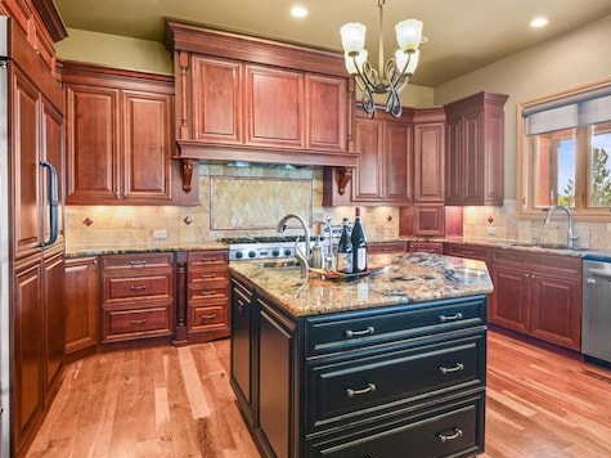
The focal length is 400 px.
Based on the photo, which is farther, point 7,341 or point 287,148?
point 287,148

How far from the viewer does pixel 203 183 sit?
445cm

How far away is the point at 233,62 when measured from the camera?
4.00 m

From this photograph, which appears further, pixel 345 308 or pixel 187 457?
pixel 187 457

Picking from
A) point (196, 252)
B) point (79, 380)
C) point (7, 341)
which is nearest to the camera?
point (7, 341)

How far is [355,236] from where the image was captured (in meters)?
2.09

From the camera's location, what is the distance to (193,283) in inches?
153

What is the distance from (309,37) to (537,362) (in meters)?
3.75

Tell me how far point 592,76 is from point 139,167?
14.4 ft

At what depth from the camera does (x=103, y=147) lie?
12.7ft

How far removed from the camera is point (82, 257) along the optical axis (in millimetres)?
3552

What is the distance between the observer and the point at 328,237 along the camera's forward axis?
7.62ft

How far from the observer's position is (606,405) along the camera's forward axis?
2518mm

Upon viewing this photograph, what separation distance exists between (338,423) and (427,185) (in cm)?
404

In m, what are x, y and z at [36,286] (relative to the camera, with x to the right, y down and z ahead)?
(-1.49, 0.32, 2.36)

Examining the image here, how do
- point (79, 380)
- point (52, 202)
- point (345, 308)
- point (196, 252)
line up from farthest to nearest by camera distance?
point (196, 252) > point (79, 380) > point (52, 202) > point (345, 308)

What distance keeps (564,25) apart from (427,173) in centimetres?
209

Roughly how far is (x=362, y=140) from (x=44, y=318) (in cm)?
371

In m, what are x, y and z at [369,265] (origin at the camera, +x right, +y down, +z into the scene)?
(0.38, 0.22, 2.36)

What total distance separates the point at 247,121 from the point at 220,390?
250cm

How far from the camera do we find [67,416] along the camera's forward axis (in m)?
2.60

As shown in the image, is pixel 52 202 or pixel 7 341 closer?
pixel 7 341

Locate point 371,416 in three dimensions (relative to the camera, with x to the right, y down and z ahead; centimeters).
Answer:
(27, 77, 166)
